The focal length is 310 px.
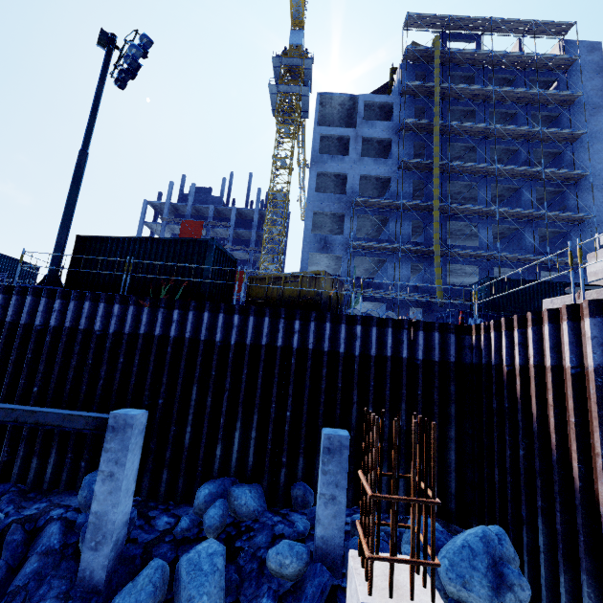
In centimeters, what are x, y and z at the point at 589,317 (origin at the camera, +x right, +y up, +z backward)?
(538, -29, -569)

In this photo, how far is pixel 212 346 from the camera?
32.7ft

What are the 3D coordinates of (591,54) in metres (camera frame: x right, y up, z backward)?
(29.07, 24.76, -30.36)

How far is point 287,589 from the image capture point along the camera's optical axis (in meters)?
6.36

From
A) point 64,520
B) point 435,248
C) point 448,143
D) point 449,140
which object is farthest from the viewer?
point 448,143

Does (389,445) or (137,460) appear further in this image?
(389,445)

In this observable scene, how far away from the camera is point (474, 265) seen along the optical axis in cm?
2651

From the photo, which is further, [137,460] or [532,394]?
[137,460]

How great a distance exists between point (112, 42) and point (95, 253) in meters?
9.23

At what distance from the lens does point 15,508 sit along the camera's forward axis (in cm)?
825

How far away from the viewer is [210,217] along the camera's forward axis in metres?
53.8

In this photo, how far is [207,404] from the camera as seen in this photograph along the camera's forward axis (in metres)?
9.54

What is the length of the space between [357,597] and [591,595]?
6222mm

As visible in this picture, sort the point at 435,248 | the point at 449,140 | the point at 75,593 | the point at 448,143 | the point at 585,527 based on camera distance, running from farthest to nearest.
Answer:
the point at 448,143 → the point at 449,140 → the point at 435,248 → the point at 75,593 → the point at 585,527

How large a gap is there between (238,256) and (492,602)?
5329 cm

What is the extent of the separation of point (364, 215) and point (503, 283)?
1258 centimetres

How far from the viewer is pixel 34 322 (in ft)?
33.7

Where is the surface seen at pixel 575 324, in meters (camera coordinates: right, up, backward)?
(5.47, -0.46, -6.07)

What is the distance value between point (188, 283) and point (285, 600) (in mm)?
9370

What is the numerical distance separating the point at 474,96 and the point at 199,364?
3488 cm

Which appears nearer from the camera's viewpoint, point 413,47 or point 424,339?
point 424,339

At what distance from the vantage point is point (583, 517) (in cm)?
550

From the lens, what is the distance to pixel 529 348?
7.16 metres
